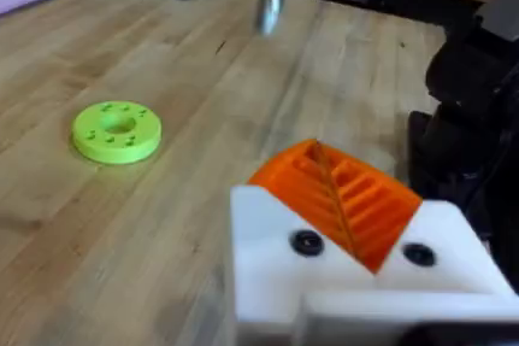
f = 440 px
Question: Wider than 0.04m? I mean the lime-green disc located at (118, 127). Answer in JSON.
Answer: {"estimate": true}

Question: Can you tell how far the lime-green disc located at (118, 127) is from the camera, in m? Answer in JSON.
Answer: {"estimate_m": 0.465}

